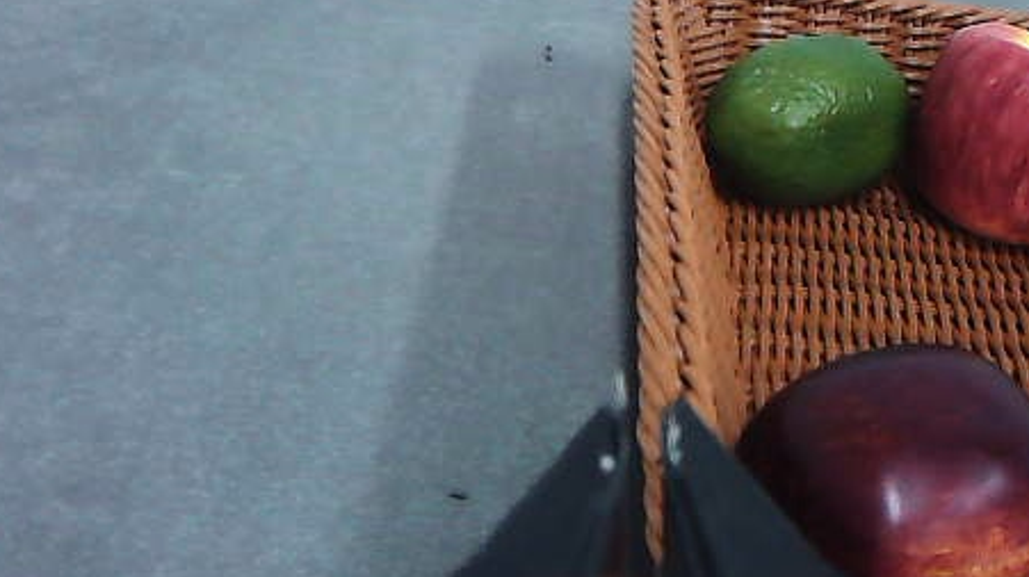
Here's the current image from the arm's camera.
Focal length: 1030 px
Of the basket and the plum, the one nearer the lens is the plum.
Measured across, the green lime comes to 7.0 cm.
The range from the camera to the red-yellow apple is 33.0 cm.
Seen from the camera, the green lime lies at a depth of 33.5 cm.
